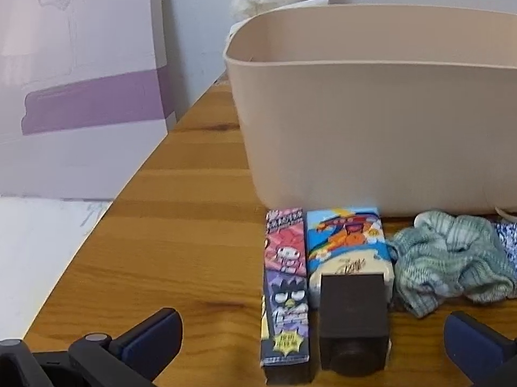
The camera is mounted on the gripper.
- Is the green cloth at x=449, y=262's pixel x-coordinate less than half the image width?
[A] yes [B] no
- B
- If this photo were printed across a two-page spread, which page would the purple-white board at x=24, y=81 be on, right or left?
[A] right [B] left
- B
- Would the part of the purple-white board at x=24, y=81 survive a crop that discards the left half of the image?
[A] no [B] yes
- A
